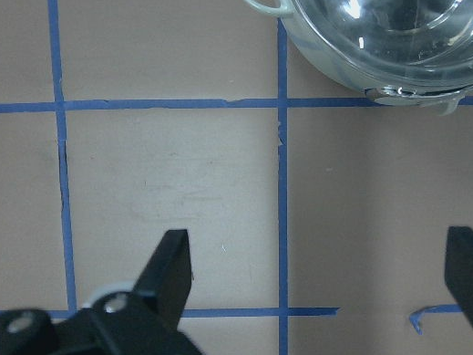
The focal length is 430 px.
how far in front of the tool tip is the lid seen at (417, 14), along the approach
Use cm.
24 cm
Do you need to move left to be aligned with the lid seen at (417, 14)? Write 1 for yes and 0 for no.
0
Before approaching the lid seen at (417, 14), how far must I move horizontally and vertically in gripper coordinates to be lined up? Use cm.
right: 10 cm / up: 10 cm
